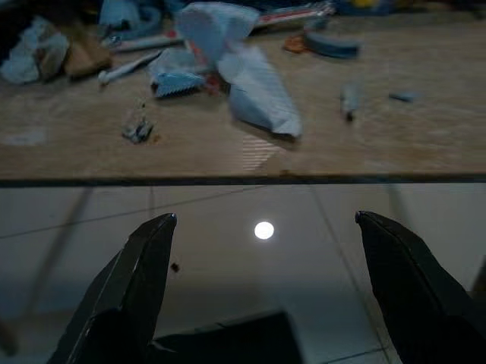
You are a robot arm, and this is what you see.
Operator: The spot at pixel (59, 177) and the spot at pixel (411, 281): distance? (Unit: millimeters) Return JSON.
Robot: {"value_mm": 210}
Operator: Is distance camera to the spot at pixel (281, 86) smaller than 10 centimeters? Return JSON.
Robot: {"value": false}
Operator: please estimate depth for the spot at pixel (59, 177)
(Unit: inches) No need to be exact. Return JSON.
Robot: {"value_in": 8}
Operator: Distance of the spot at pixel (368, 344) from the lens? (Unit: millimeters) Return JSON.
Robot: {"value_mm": 778}
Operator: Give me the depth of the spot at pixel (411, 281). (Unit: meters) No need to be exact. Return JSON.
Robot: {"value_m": 0.07}
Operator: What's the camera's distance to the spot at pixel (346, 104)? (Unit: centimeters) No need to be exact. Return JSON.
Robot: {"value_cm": 23}
